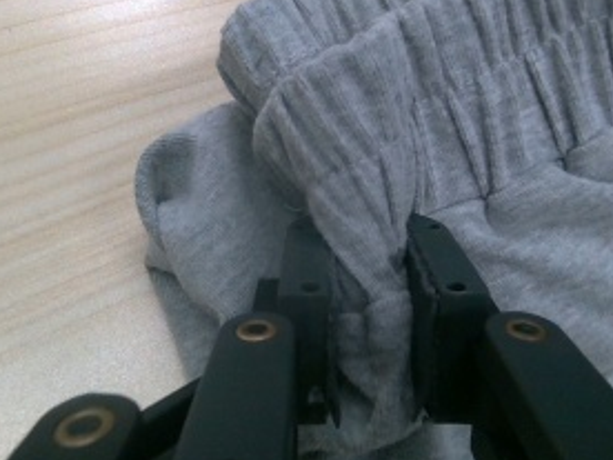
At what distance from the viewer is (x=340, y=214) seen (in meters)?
0.092

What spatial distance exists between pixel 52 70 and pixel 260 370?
0.125 metres

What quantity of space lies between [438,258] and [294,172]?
0.033 m

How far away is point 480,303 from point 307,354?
2.8cm

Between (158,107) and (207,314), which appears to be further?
(158,107)

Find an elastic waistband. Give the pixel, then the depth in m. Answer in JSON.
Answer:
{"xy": [514, 81], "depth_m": 0.121}

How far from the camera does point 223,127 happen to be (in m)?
0.107

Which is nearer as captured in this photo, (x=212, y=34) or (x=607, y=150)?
(x=607, y=150)

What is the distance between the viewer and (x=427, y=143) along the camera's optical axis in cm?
11.3

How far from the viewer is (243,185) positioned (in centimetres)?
10.4

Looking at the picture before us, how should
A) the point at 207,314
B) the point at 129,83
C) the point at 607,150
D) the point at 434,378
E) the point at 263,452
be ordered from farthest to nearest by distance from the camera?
the point at 129,83
the point at 607,150
the point at 207,314
the point at 434,378
the point at 263,452

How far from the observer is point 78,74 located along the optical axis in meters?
0.144

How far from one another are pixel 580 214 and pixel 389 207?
0.056m

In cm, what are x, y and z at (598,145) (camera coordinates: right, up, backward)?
(7.9, 2.3, -12.7)

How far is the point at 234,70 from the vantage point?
0.326ft

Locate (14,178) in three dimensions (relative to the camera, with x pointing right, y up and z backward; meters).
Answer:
(-0.076, 0.013, -0.126)

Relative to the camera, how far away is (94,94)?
0.467 feet

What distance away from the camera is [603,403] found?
0.178 ft
